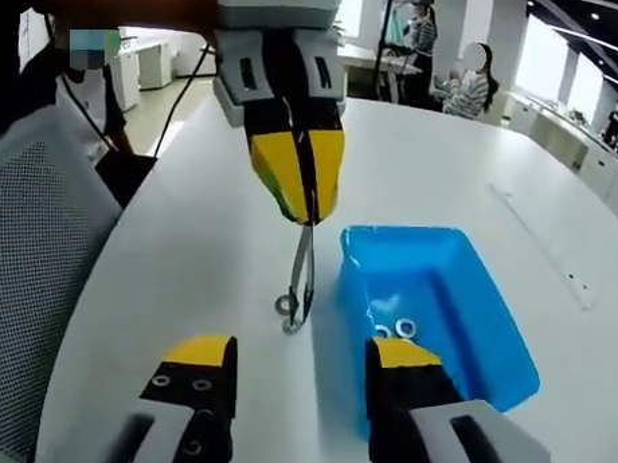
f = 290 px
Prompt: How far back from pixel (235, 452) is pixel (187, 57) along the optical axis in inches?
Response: 131.7 inches farther.

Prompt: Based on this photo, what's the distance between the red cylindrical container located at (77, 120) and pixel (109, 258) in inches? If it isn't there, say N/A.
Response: N/A

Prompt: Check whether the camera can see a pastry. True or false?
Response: false

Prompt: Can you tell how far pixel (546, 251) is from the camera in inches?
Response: About 12.4 inches from the camera.

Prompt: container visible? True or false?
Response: true

